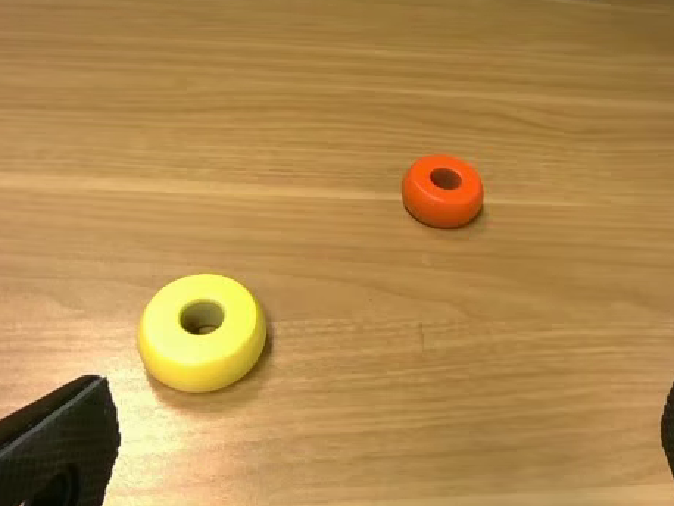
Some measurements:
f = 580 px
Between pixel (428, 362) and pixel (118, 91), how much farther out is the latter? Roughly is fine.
11 cm
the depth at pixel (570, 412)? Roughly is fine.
23 cm
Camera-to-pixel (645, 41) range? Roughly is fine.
48 cm
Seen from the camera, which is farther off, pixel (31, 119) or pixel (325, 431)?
pixel (31, 119)
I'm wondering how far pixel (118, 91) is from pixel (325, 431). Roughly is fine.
25 cm
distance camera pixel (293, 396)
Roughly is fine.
23 cm
